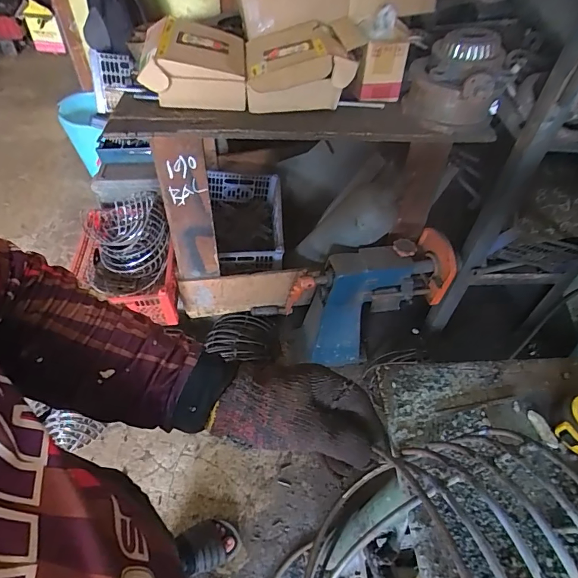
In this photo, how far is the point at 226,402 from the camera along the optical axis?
0.337m

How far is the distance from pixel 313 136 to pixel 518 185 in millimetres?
519

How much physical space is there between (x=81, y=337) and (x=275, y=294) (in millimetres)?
1048

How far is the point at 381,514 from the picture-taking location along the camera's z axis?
0.580 metres

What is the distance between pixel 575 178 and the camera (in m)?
1.145

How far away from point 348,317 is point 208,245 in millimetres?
483

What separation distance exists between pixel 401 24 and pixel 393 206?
1.659ft

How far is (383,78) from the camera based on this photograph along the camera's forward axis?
103.9cm

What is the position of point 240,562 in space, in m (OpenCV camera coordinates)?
(-0.123, 0.692, 1.049)

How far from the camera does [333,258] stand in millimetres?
1213

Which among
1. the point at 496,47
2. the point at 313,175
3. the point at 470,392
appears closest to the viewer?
the point at 470,392

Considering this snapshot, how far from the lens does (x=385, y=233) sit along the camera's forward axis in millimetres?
1163

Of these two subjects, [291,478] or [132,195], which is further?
[132,195]

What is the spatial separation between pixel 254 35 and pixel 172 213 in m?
0.535

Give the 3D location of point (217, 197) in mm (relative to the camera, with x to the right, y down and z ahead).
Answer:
(-284, -368, 1662)

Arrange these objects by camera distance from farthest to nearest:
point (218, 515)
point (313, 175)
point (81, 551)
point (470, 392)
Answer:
point (313, 175) > point (218, 515) > point (470, 392) > point (81, 551)

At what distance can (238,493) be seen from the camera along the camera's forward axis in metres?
1.154

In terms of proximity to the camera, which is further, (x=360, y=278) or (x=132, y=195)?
(x=132, y=195)

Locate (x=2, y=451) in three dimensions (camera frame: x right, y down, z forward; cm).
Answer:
(-14.6, 8.3, 21.2)

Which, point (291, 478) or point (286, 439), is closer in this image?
point (286, 439)

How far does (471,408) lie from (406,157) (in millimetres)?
828

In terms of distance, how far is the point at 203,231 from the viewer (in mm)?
1178

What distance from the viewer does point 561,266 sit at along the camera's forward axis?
120.3 centimetres
